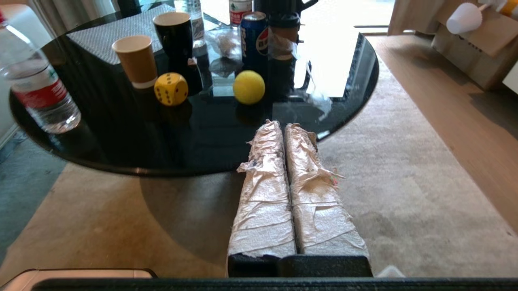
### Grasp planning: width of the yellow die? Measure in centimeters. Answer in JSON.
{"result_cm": 6.9}

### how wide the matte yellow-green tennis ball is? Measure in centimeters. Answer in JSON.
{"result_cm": 6.4}

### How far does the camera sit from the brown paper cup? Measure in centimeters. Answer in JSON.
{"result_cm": 55.1}

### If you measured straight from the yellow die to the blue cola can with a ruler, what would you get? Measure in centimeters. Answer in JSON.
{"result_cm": 23.1}

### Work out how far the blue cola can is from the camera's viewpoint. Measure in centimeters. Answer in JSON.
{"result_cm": 60.9}

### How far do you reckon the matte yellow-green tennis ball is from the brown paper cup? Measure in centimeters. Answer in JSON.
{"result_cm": 25.4}

